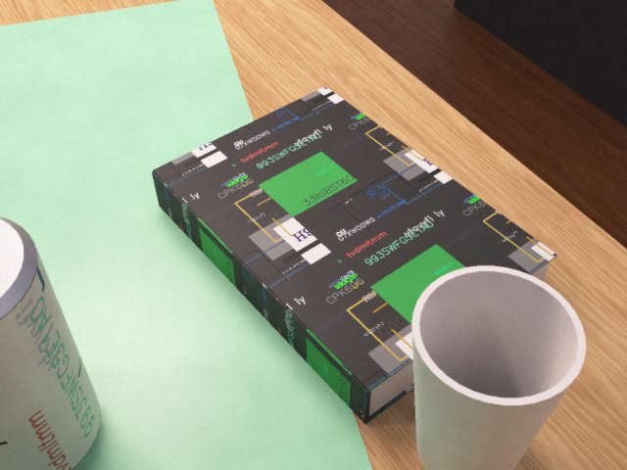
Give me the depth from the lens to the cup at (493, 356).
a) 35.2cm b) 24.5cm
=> a) 35.2cm
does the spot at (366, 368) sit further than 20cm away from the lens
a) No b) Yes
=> b) Yes
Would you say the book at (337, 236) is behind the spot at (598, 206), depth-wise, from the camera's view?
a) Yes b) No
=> b) No
